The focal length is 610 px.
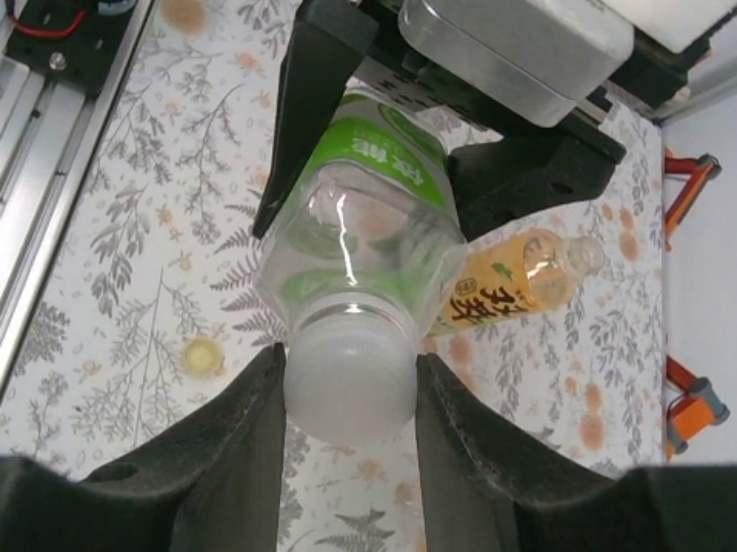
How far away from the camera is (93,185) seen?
46.3 cm

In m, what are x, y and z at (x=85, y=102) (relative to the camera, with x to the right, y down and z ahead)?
(-0.225, -0.138, 0.478)

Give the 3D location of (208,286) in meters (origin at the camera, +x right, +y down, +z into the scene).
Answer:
(-0.131, 0.009, 0.492)

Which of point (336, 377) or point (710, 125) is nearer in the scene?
point (336, 377)

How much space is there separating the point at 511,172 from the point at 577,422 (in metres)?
0.55

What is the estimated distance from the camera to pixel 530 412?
0.64 m

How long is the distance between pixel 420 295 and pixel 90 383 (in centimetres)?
33.3

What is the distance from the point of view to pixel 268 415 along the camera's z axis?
0.361 ft

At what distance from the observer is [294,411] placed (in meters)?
0.14

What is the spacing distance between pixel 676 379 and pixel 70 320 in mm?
738

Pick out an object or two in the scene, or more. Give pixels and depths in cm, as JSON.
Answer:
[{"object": "pale yellow cap", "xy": [199, 359], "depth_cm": 47.3}, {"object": "green bottle", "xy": [366, 216], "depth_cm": 18.1}, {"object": "amber bottle", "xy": [519, 279], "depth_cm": 44.4}, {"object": "white cap", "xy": [350, 371], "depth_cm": 13.9}]

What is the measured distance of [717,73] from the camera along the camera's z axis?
88.3 centimetres

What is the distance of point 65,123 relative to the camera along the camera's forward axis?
463 mm

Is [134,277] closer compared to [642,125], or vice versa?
[134,277]

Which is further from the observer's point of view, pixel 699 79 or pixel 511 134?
pixel 699 79

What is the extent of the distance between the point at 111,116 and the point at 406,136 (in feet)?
1.17

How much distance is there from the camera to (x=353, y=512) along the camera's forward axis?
1.671 ft

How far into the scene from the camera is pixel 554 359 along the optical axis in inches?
26.90
